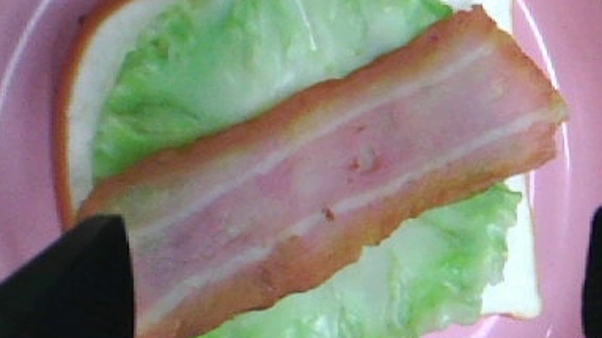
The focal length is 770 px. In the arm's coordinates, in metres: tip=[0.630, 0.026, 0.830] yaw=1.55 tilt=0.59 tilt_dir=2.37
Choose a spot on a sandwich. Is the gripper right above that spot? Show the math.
Sandwich: pixel (308, 129)
Where the gripper would land: (228, 210)
Offset right in the image ≈ 0.022 m
Offset up in the image ≈ 0.019 m
Image right, in the arm's axes = (cos(yaw), sin(yaw)) = (cos(1.55), sin(1.55)) = (0.021, 1.000)
Image up, in the arm's axes = (-sin(yaw), cos(yaw)) = (-1.000, 0.021)
Move = offset right × image right + offset up × image up = 0.022 × (0.021, 1.000) + 0.019 × (-1.000, 0.021) = (-0.019, 0.022) m
Goal = tip + move = (0.630, 0.026) + (-0.019, 0.022) = (0.611, 0.048) m
Distance to move = √((-0.019)² + 0.022²) = 0.029 m
Lined up (within 0.02 m)? 0.029 ≥ 0.02, so no
